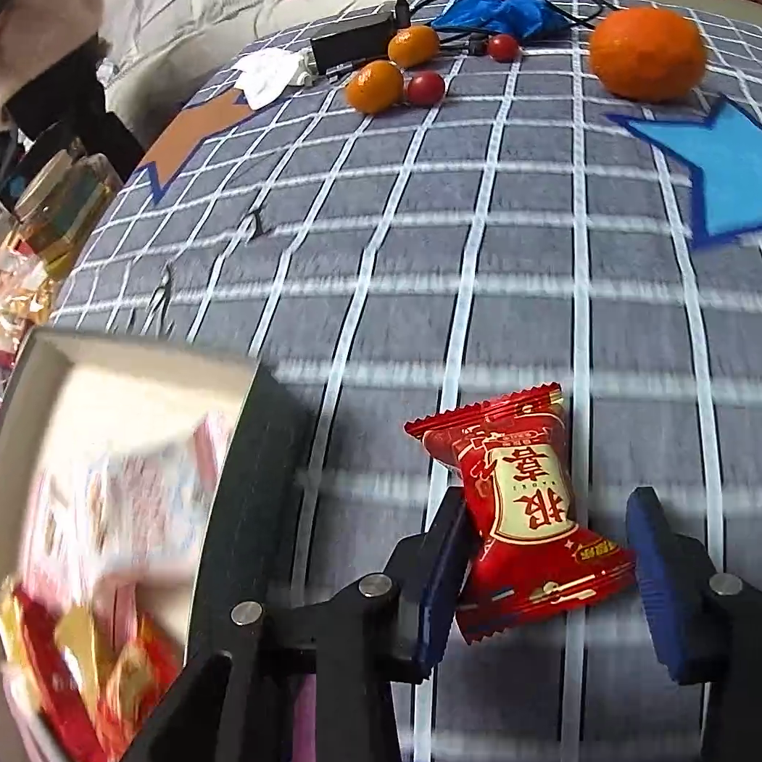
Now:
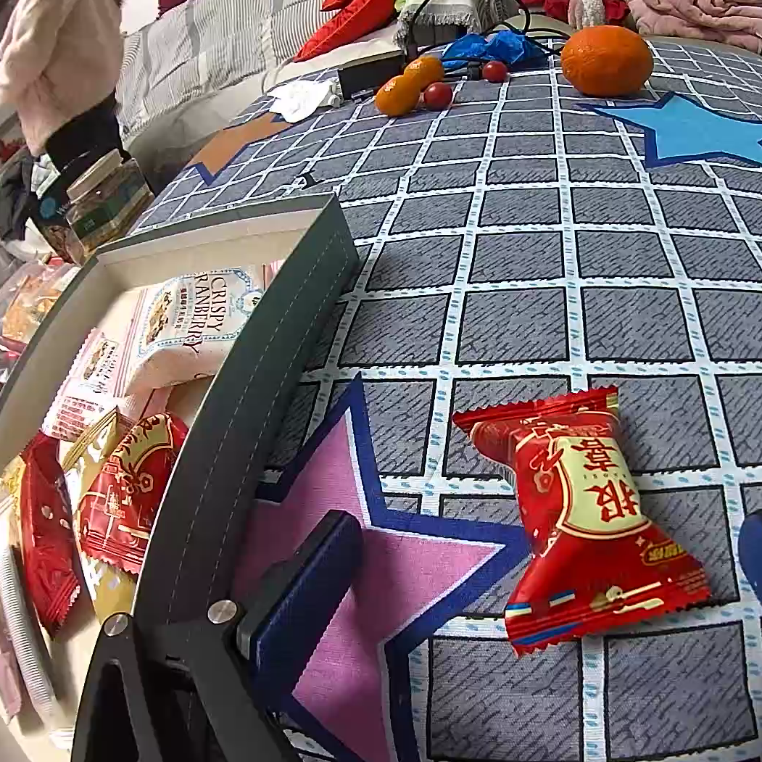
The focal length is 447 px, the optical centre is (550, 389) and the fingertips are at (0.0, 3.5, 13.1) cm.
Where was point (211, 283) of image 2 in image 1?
[139, 473]
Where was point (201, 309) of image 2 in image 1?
[138, 511]
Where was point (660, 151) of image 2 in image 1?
[711, 216]
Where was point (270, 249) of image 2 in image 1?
[209, 377]
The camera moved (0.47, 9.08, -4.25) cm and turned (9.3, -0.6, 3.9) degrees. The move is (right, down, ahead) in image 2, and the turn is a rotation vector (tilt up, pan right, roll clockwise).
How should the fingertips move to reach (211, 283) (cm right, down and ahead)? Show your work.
Match in image 1: (139, 473)
Lens distortion: too large to triangulate
Estimated depth ~ 13.2 cm
Right of the camera ~ -13.0 cm
Down from the camera ~ -4.1 cm
From the fingertips = (right, down, depth) - fingertips = (-13.0, -4.1, 13.2) - (0.0, 3.5, 13.1) = (-13.0, -7.6, 0.1) cm
Between the fingers? no
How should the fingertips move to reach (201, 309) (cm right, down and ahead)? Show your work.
Match in image 1: (138, 511)
Lens distortion: too large to triangulate
Estimated depth ~ 12.6 cm
Right of the camera ~ -12.9 cm
Down from the camera ~ -3.0 cm
From the fingertips = (right, down, depth) - fingertips = (-12.9, -3.0, 12.6) - (0.0, 3.5, 13.1) = (-12.9, -6.5, -0.5) cm
Between the fingers? no
